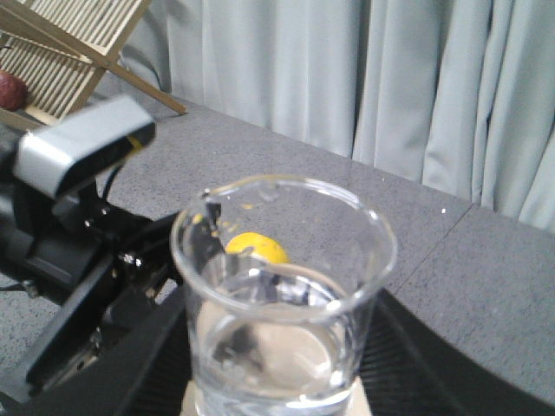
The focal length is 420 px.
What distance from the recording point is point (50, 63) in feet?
2.581

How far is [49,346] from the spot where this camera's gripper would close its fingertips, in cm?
12.8

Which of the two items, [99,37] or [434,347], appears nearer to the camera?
[434,347]

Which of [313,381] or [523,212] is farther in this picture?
[523,212]

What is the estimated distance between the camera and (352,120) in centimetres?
69.8

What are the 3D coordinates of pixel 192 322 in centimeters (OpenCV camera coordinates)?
(-2.0, 2.9, 9.8)

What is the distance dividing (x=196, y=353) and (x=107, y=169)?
144mm

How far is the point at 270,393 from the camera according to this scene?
95mm

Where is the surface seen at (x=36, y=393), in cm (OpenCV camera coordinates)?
(-10.4, 8.2, 18.2)

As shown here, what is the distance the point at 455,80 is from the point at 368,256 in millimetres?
513

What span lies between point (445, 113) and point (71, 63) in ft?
2.076

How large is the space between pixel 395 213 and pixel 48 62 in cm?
67.9

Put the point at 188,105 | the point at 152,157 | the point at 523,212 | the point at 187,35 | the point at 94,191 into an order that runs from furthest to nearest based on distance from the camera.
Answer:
the point at 188,105
the point at 187,35
the point at 152,157
the point at 523,212
the point at 94,191

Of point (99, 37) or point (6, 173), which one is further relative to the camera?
point (99, 37)

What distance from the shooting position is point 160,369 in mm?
81

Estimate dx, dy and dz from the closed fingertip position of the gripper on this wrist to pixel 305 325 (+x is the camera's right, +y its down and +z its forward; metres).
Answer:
(0.005, -0.005, -0.026)

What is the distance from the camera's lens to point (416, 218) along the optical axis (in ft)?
1.884

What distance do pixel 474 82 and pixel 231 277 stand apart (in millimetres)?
510

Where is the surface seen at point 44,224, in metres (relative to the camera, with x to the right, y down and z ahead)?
(-0.123, 0.013, 0.223)

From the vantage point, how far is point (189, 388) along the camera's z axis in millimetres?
102

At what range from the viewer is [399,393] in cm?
8.3

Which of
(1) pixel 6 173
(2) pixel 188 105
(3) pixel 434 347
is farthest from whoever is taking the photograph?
(2) pixel 188 105

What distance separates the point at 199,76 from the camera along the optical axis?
882 mm

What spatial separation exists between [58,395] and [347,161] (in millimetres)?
665

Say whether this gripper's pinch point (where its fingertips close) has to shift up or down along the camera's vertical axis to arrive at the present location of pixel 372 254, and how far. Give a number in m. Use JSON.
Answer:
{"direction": "up", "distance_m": 0.017}

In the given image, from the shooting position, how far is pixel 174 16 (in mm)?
838

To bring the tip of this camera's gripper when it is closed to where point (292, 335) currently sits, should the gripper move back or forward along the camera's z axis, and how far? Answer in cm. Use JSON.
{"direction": "back", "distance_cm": 2.5}
